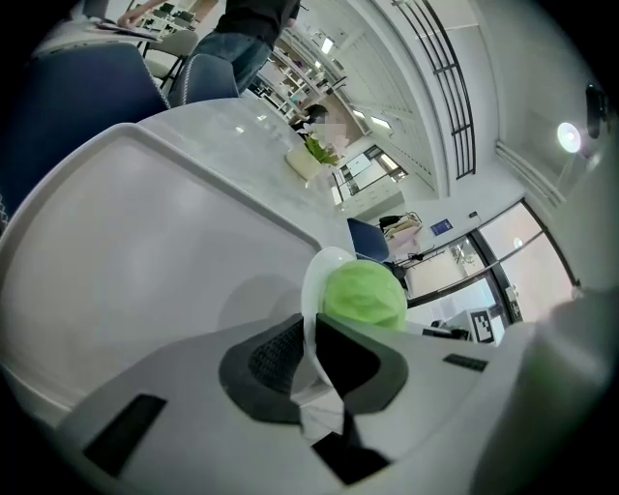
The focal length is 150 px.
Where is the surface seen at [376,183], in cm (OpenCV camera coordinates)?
(202.7, -182.3, 392.4)

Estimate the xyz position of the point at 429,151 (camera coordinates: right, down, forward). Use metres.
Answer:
(2.379, -1.829, 2.074)

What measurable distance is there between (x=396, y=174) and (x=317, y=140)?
16.614ft

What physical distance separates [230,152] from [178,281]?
272 millimetres

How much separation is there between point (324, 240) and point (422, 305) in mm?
3422

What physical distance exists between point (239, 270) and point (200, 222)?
0.243 feet

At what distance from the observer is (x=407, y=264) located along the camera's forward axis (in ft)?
8.834

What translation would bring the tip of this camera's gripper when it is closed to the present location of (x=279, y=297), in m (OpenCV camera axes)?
(-0.049, 0.021, 0.085)

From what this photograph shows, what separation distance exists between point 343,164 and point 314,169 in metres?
6.269

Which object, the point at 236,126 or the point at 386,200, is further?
the point at 386,200

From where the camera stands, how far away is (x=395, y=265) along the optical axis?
268.9 cm

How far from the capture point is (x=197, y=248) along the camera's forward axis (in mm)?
136

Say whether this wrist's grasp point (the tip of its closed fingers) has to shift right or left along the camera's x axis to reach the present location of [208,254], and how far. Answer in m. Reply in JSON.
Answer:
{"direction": "left", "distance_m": 0.119}

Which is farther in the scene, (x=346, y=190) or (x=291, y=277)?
(x=346, y=190)

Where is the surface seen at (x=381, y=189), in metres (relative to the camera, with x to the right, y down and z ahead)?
(2.035, -1.520, 3.683)

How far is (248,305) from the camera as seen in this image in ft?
0.513

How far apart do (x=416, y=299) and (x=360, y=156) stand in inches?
216.51

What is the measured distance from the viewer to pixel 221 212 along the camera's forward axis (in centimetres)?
17.9

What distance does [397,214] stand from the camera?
3446 mm

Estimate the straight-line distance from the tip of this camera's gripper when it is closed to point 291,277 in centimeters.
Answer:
12.5

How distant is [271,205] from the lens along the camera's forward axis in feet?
0.931

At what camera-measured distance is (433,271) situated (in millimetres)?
2517

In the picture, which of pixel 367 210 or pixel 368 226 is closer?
pixel 368 226

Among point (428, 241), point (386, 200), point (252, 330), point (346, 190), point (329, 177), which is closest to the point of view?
point (252, 330)

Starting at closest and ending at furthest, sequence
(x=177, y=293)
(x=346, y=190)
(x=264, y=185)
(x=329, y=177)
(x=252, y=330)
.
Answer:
1. (x=177, y=293)
2. (x=252, y=330)
3. (x=264, y=185)
4. (x=329, y=177)
5. (x=346, y=190)

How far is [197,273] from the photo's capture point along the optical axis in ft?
0.415

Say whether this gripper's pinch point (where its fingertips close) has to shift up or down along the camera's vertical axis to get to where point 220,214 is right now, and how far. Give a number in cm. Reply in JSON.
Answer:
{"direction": "up", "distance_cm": 9.4}
